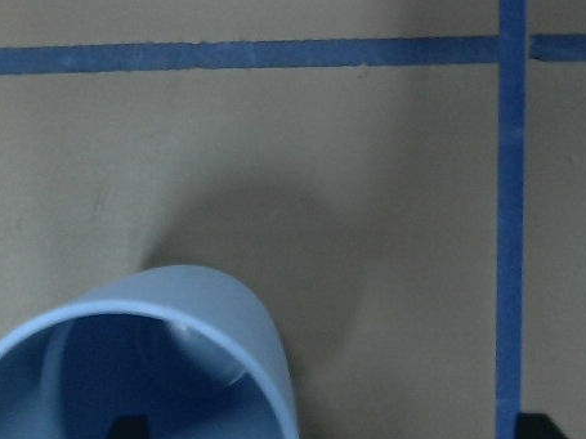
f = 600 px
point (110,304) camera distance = 5.6 inches
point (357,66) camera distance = 8.6 inches
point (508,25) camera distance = 8.5 inches
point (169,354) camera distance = 9.0 inches
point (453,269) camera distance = 8.9 inches
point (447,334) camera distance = 9.0 inches
